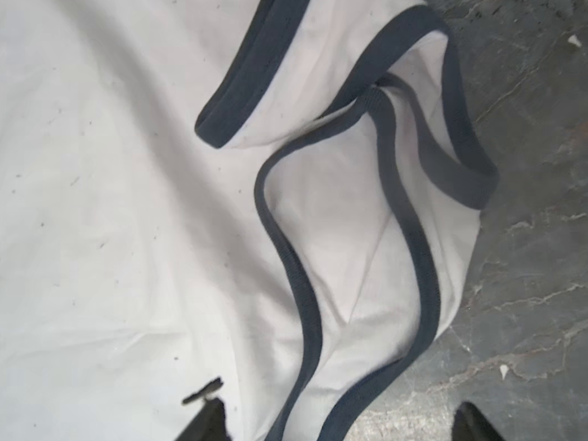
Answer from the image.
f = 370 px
[request] Find the gripper displacement, left-right and up-down in the camera view, that aligns it with the cloth at (116,129). Use cm. Use signs: + is right and up.
[reply] [-15.1, +1.4]
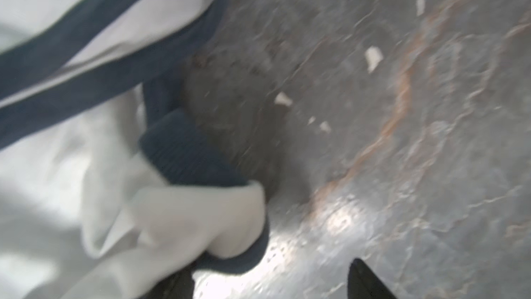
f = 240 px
[request] Find the gripper displacement, left-right and up-down in the camera view, that aligns it with the cloth at (70,188). Use cm. Count right and up as positive.
[reply] [-8.7, +2.1]
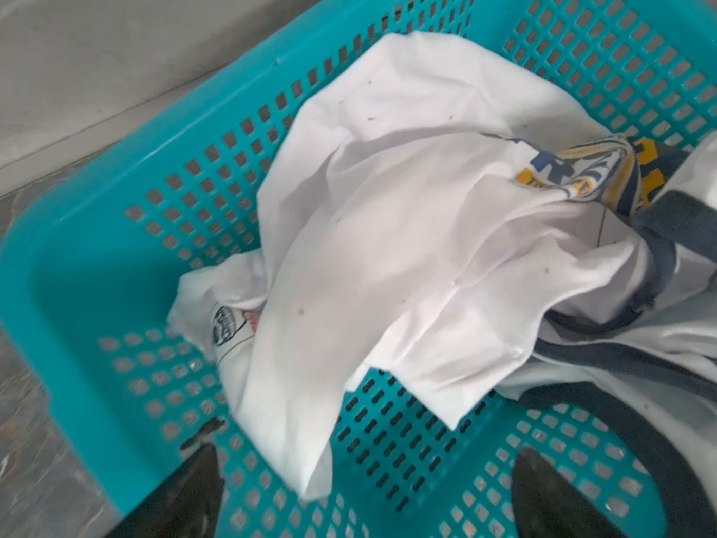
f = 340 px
[request] Find the gripper displacement, left-right and up-down in the camera view, that aligns it with the teal basket at (601,23). Use cm. Positive means right and up.
[reply] [+14.8, +11.7]
